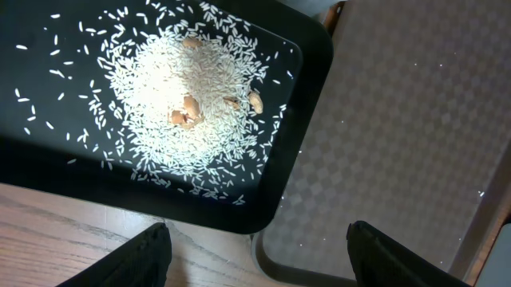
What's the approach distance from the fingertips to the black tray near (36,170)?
about 10.0 cm

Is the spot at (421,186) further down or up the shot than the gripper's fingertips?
up

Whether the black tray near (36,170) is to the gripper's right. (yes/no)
no

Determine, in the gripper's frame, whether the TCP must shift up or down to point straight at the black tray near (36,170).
down

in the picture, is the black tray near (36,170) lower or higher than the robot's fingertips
higher

